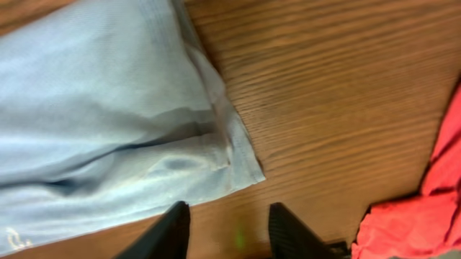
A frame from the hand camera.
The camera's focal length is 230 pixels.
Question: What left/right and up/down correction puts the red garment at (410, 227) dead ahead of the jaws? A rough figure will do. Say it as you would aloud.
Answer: Nine inches to the right, then seven inches down

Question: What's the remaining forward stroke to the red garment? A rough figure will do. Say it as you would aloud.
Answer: Six inches

